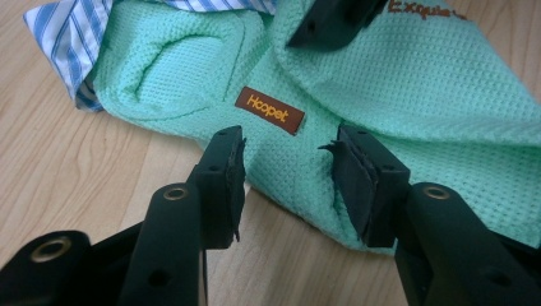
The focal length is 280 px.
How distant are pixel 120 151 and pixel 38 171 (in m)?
0.046

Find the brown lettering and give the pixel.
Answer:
(426, 8)

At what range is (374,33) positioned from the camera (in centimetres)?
11.0

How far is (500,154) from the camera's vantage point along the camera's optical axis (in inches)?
3.50

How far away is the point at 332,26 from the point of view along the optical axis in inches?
3.26

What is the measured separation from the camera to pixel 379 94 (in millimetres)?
104

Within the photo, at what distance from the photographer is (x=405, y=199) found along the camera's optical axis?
0.068 meters

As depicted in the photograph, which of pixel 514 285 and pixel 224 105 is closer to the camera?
pixel 514 285

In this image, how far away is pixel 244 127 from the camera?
107 mm

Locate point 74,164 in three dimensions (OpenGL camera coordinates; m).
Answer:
(-0.097, -0.006, -0.136)

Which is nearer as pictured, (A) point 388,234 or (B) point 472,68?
(A) point 388,234

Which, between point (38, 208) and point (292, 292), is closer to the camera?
point (292, 292)

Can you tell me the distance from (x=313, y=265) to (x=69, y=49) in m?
0.141

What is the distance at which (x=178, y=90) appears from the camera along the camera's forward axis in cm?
13.6

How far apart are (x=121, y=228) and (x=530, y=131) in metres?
0.152

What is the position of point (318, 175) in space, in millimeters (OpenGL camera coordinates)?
(17, -8, -95)

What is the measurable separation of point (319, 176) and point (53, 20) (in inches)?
5.46

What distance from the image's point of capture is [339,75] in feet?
0.351
